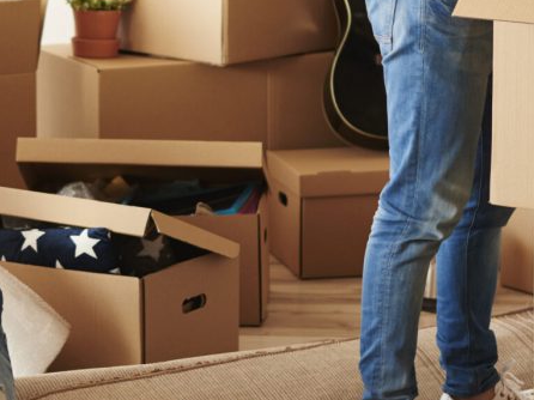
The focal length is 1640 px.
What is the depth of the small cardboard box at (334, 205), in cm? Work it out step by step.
Endpoints: (328, 147), (328, 279)
True size ≈ 29.6 cm
Apparent size = 279 - 147 = 132 px
Depth = focal length * true size / apparent size = 1640 * 29.6 / 132 = 367.8 cm
